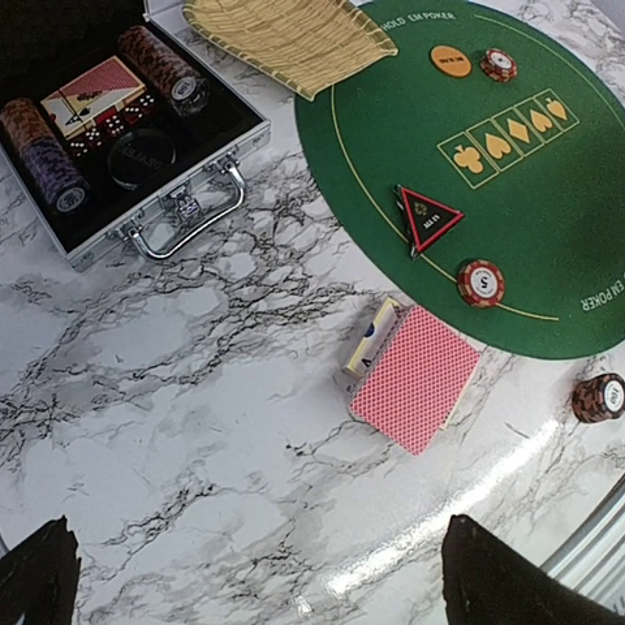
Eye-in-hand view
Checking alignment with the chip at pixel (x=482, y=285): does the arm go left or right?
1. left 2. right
2. right
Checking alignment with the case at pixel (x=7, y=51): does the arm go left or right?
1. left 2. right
1. left
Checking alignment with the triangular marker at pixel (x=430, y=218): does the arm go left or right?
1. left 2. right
2. right
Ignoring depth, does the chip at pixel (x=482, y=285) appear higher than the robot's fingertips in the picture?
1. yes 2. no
1. yes
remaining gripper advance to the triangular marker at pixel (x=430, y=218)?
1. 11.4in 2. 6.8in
1. 11.4in
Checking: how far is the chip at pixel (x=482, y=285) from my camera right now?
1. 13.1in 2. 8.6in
1. 13.1in
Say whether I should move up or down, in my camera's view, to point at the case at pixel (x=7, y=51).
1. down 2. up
2. up
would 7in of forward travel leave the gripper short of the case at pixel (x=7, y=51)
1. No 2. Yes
2. Yes
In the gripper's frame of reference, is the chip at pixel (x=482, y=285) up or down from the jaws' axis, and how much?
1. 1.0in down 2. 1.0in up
1. 1.0in down
